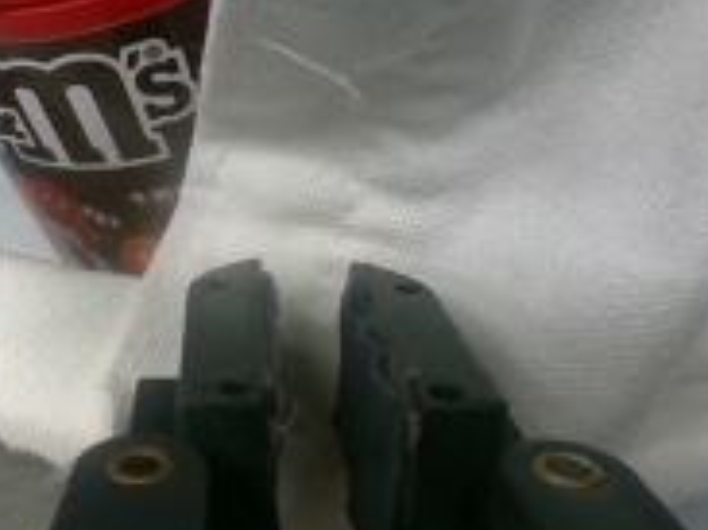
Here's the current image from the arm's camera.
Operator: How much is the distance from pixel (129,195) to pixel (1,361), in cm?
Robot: Approximately 2.9cm.
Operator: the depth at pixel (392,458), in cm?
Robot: Approximately 7.6cm.
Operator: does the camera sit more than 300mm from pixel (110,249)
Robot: No.
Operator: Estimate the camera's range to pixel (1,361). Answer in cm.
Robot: Approximately 10.8cm.
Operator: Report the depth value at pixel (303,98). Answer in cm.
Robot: Approximately 8.4cm.
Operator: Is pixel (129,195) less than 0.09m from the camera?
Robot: No.
